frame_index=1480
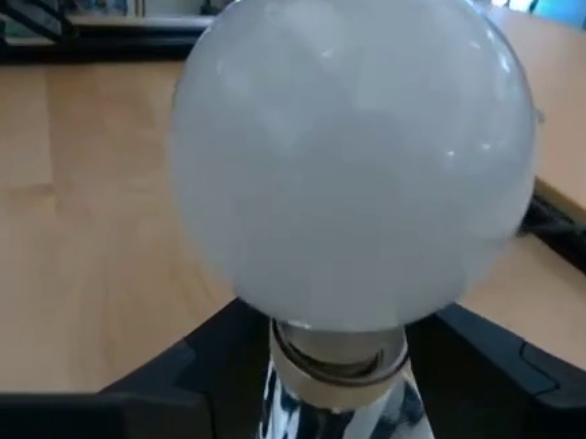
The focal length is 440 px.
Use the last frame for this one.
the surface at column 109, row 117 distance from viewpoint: 36.7 cm
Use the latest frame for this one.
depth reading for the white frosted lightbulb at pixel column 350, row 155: 5.7 cm
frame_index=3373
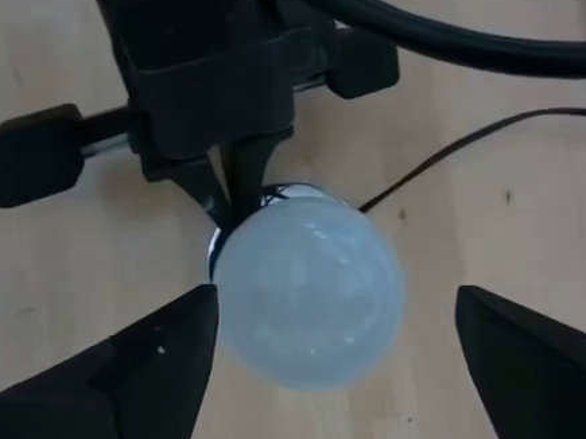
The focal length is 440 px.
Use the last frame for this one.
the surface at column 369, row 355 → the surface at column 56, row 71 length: 24.8 cm
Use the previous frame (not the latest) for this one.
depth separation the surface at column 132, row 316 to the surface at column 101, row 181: 8.5 cm
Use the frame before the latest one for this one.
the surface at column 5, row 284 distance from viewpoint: 21.5 cm
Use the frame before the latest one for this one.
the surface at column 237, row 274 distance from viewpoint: 6.9 cm
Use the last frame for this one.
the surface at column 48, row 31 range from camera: 26.5 cm
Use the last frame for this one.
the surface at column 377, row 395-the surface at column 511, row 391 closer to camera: the surface at column 511, row 391
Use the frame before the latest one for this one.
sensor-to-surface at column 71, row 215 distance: 26.2 cm
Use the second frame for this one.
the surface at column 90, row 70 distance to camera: 26.5 cm
